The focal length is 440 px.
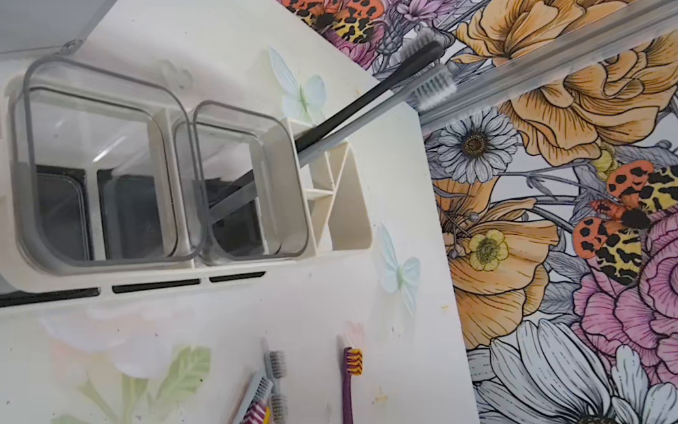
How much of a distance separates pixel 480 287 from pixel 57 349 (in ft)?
2.237

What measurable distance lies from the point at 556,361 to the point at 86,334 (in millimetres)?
664

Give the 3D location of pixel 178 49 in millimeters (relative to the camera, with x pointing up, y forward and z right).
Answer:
(134, 365, -140)

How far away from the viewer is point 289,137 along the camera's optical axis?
25.7 cm

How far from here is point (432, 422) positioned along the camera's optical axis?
22.14 inches

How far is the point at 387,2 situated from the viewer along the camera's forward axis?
60.7 centimetres

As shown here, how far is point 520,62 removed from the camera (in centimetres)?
78.9

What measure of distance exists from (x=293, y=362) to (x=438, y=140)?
0.589 meters

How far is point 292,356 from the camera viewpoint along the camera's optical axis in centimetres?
38.2

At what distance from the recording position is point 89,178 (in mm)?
239

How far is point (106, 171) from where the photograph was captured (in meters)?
0.249

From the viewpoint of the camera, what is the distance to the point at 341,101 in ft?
1.949

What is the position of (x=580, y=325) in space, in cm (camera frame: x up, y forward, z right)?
(-14.7, 70.8, 31.5)

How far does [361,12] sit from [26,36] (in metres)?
0.466

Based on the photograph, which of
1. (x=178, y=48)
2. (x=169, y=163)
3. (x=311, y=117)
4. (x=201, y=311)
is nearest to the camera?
(x=169, y=163)

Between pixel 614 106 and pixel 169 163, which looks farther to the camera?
pixel 614 106

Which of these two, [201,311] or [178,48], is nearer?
[201,311]

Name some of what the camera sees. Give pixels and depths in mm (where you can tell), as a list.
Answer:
- black toothbrush (365,101): 266 mm
- toothbrush holder (156,281)
